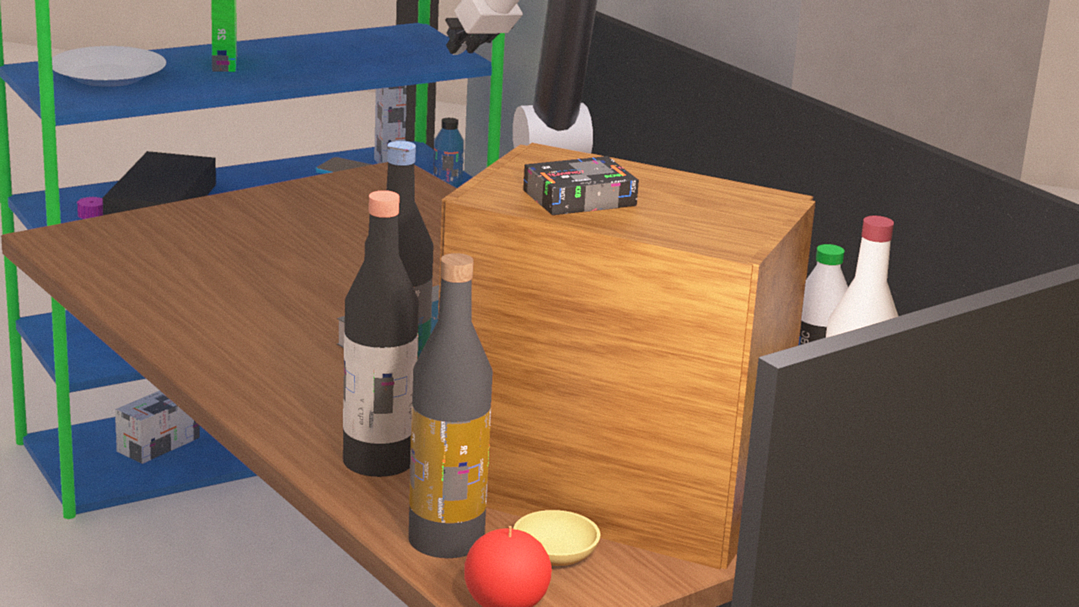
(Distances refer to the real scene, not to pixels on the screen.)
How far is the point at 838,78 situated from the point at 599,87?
1.249ft

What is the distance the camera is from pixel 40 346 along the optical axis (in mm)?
3255

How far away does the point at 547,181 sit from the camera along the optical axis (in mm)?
1845

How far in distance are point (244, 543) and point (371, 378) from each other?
1287 millimetres

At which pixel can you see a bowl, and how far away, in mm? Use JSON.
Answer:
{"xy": [561, 534], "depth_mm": 1917}

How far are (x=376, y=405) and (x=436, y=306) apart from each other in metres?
0.373

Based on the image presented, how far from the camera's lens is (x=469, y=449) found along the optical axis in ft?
6.020

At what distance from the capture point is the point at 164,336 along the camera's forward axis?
7.552 ft

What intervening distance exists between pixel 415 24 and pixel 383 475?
64.90 inches

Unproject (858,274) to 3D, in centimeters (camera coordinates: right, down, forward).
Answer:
(32.5, -3.0, 195.6)

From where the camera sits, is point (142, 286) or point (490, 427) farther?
point (142, 286)

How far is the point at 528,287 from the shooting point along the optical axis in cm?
185.8

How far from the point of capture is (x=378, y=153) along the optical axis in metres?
3.484

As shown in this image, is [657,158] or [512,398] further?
[657,158]

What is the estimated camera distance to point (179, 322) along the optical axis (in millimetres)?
2341

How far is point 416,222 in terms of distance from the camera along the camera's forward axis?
209.2 cm

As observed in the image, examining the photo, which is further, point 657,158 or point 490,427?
point 657,158

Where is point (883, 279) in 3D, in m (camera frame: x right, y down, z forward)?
(0.350, -0.024, 1.952)
